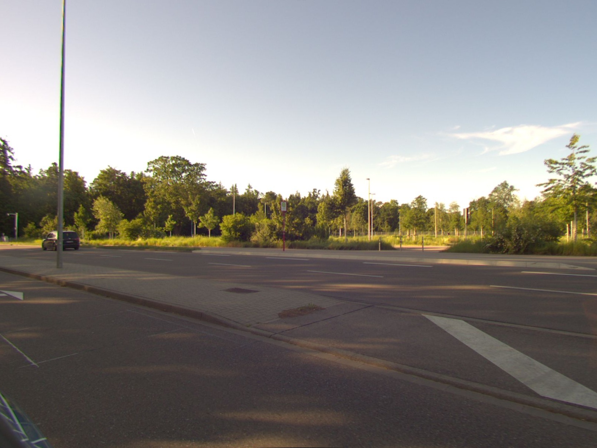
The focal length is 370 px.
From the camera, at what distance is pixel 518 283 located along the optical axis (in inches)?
370

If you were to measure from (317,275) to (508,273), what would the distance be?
595 cm

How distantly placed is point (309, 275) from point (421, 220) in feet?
116

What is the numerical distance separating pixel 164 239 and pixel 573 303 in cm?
4162

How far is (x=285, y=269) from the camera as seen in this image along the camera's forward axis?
1378cm

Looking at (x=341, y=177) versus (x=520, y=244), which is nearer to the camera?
(x=520, y=244)

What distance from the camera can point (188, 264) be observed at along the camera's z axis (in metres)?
16.9

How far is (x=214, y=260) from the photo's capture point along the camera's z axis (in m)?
19.7

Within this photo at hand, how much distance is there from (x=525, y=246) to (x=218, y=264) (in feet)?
53.3

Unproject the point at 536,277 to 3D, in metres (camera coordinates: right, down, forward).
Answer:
(6.87, 1.51, 10.64)

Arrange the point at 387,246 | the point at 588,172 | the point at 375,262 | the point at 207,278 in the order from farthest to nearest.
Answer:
the point at 387,246 > the point at 588,172 > the point at 375,262 > the point at 207,278

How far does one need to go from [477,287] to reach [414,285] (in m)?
1.45

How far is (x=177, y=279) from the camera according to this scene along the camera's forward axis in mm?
10816

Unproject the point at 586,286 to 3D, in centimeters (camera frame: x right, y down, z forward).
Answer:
(678, 144, 868)

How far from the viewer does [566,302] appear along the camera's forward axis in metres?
7.02

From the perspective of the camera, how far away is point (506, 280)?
33.2 ft

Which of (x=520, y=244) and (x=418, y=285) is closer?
(x=418, y=285)

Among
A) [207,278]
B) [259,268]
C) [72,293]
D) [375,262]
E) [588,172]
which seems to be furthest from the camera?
[588,172]

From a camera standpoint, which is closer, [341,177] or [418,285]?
[418,285]

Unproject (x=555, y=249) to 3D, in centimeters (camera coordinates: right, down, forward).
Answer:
(1345, 130, 1930)

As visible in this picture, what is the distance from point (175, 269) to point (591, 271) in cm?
1440

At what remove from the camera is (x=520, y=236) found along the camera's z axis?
67.6ft

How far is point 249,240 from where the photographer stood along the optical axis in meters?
35.0
